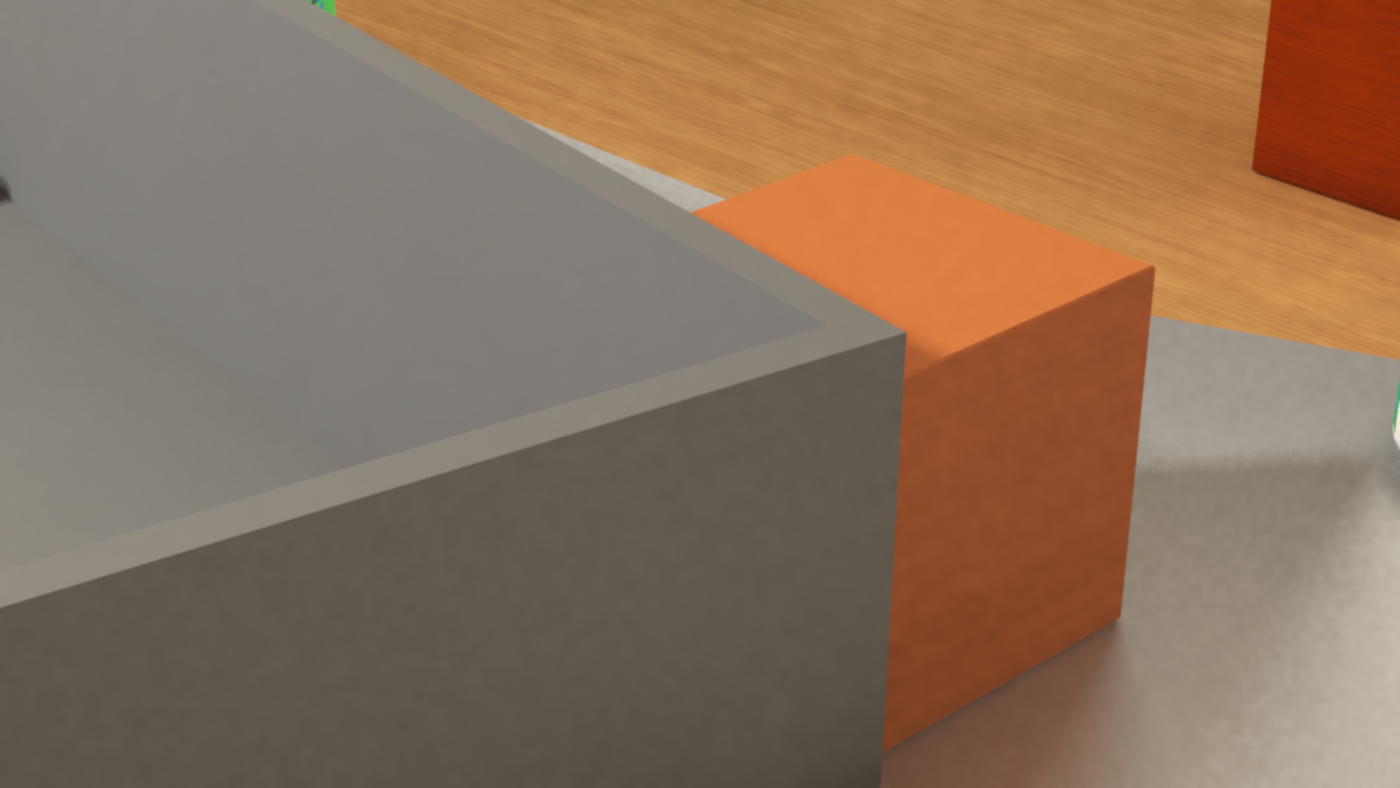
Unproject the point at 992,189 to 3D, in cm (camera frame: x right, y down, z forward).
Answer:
(23.2, -16.2, 221.2)

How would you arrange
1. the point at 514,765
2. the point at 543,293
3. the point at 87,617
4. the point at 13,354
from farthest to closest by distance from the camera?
the point at 13,354
the point at 543,293
the point at 514,765
the point at 87,617

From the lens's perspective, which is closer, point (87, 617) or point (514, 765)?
point (87, 617)

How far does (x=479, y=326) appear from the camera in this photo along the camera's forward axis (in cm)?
40.5

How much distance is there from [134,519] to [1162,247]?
1.740 metres

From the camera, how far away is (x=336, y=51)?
1.379 feet

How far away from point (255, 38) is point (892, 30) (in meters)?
2.145

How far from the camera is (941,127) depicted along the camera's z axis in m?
2.334

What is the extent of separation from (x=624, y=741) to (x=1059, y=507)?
93 mm

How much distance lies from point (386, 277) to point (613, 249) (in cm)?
6.7

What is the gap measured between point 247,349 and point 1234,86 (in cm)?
205.4

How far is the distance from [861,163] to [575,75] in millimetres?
2023

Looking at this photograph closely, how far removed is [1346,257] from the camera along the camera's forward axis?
2.104m

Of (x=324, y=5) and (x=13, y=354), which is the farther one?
(x=324, y=5)

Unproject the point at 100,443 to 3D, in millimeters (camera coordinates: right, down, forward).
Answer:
(-98, 8, 458)

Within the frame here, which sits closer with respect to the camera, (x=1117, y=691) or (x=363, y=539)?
(x=363, y=539)

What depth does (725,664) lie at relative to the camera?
33.5 cm

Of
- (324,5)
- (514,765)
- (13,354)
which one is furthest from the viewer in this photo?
(324,5)

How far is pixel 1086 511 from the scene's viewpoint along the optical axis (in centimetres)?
40.2

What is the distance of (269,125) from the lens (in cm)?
44.6

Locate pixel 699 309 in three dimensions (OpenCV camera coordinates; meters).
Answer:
(0.000, -0.011, 0.356)

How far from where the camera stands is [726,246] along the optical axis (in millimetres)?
354

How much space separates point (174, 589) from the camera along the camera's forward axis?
11.14 inches
